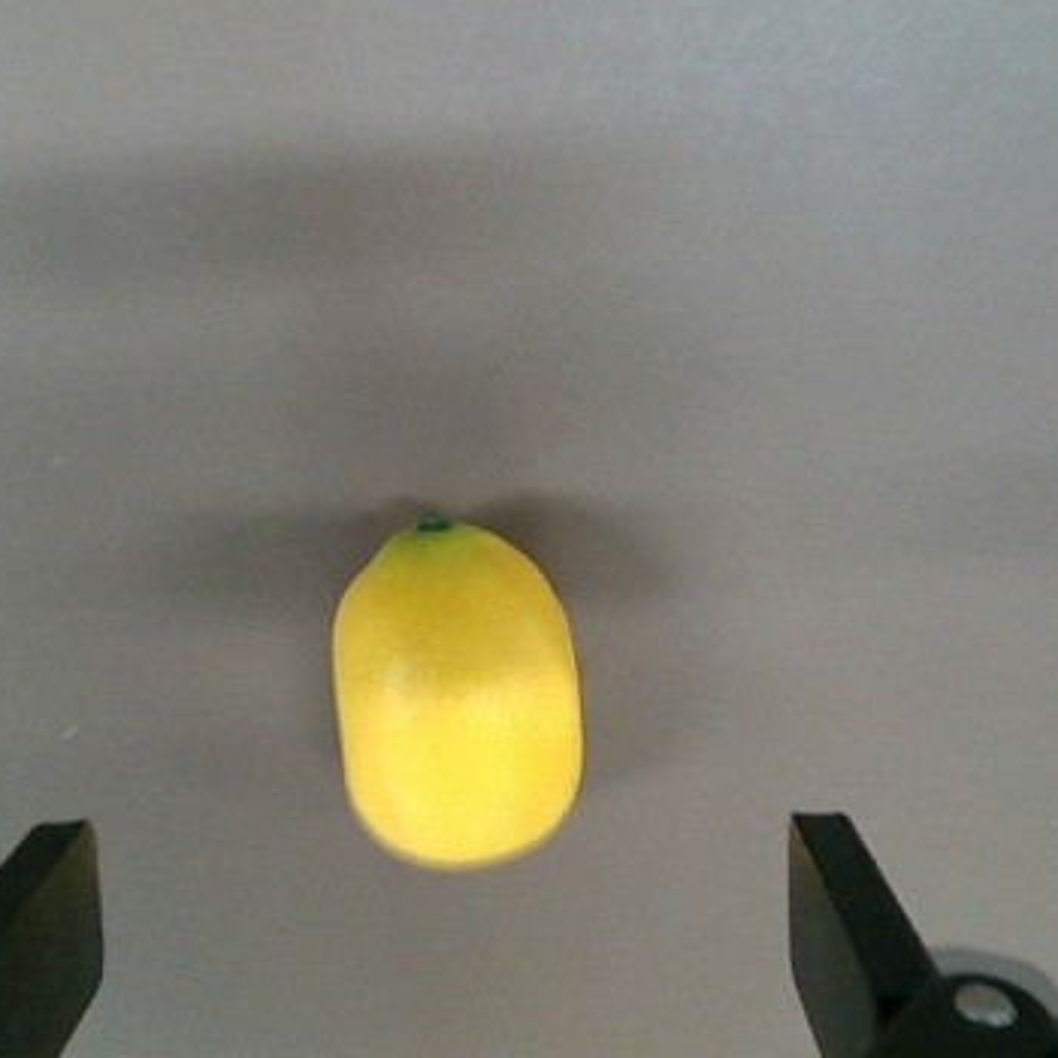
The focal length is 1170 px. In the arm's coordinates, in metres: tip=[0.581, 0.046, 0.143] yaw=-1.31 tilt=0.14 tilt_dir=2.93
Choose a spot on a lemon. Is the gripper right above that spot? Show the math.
Lemon: pixel (457, 684)
Where the gripper would land: (503, 541)
Offset right in the image: about -0.008 m
Offset up in the image: about -0.023 m
Image right, in the arm's axes = (cos(yaw), sin(yaw)) = (cos(-1.31), sin(-1.31)) = (0.258, -0.966)
Image up, in the arm's axes = (-sin(yaw), cos(yaw)) = (0.966, 0.258)
Move = offset right * image right + offset up * image up = -0.008 * (0.258, -0.966) + (-0.023) * (0.966, 0.258) = (-0.024, 0.002) m
New position = tip + move = (0.581, 0.046) + (-0.024, 0.002) = (0.557, 0.048) m
Length of the move = sqrt((-0.024)^2 + 0.002^2) = 0.024 m
Lined up (within 0.02 m)? 0.024 >= 0.02, so no
